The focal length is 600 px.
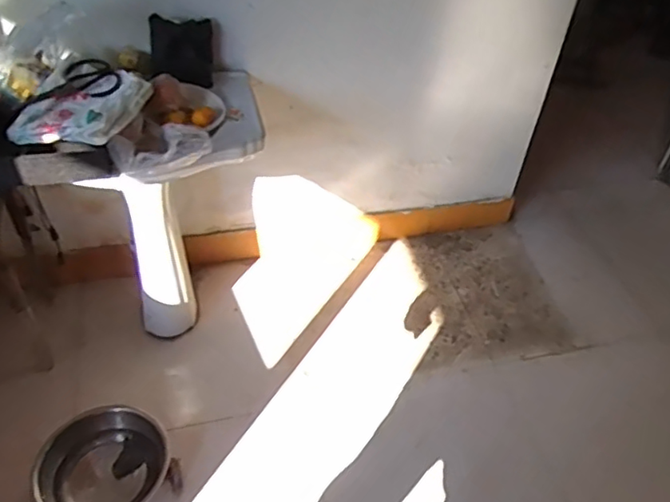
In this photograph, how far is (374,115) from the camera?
79.30 inches

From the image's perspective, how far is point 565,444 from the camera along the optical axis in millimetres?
1598

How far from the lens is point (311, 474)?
164.3 cm

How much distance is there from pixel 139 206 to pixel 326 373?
75.9 cm

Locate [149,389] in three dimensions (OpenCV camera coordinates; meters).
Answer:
(-0.562, 0.422, 1.834)

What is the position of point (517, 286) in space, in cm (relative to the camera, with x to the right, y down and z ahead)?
(67.8, 13.3, 219.8)

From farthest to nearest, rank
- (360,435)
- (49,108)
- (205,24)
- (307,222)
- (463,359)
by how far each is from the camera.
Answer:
(307,222) → (463,359) → (360,435) → (205,24) → (49,108)

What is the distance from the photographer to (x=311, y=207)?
2.17 m

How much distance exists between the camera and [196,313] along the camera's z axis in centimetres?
199.2

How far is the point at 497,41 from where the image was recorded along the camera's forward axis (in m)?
1.89

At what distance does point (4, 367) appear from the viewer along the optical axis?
183.5 cm

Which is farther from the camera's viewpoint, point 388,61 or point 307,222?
point 307,222

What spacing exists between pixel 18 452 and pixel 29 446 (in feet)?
0.10

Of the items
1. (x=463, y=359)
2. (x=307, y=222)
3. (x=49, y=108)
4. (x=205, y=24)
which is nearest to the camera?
(x=49, y=108)

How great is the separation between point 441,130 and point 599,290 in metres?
0.89

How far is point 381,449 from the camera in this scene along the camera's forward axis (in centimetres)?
169.3

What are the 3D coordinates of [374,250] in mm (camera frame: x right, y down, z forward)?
(158, -4, 2329)

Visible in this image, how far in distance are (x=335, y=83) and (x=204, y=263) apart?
2.526 feet

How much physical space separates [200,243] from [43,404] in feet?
2.25

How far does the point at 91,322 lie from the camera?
6.321 ft

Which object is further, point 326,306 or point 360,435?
point 326,306

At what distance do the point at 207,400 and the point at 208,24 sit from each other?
3.539 ft
